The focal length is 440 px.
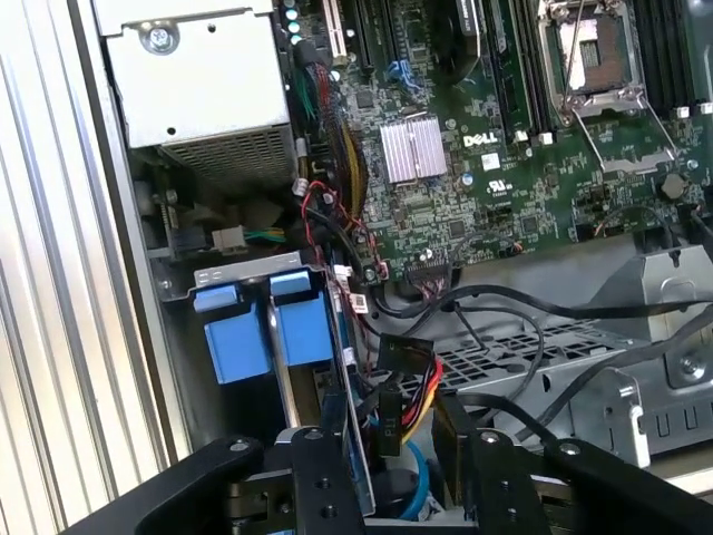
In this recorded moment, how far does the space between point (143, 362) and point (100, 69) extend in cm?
23.2

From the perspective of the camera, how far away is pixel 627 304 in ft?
0.921

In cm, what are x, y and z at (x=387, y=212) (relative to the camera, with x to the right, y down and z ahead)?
(2.3, -4.5, 32.8)

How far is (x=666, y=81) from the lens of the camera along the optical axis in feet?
1.129

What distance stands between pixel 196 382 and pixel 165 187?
90 millimetres

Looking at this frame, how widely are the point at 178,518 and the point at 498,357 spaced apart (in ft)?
0.825

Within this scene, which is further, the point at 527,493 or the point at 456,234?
the point at 456,234

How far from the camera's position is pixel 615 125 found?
348 millimetres

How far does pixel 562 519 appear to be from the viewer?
9.8cm

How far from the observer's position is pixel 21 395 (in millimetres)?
320

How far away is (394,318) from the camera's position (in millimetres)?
341

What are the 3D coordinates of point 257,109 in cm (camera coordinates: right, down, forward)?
(-3.9, -6.5, 17.4)

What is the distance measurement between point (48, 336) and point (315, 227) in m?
0.221

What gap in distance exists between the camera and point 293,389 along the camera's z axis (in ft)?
0.639

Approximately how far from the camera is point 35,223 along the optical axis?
31.8cm

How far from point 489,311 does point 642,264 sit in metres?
0.113

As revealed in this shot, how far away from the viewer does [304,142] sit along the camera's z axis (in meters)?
0.320

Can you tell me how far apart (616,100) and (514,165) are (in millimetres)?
95

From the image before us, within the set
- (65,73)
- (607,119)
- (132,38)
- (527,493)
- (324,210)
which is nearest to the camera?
(527,493)

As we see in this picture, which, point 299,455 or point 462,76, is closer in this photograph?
point 299,455

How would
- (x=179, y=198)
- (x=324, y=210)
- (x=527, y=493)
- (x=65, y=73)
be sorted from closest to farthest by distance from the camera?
(x=527, y=493) → (x=179, y=198) → (x=324, y=210) → (x=65, y=73)

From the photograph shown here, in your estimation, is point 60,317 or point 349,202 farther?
point 60,317

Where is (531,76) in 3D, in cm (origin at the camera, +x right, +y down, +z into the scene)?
(13.2, -14.8, 32.8)
